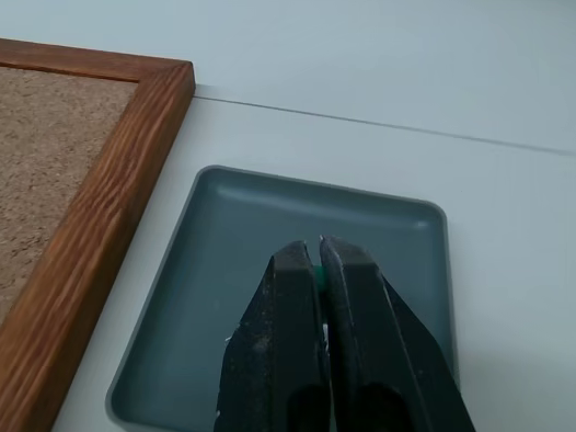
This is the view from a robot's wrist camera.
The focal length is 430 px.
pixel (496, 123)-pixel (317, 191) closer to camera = pixel (317, 191)
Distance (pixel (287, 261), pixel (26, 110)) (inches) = 6
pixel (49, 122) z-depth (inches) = 7
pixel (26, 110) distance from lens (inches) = 7
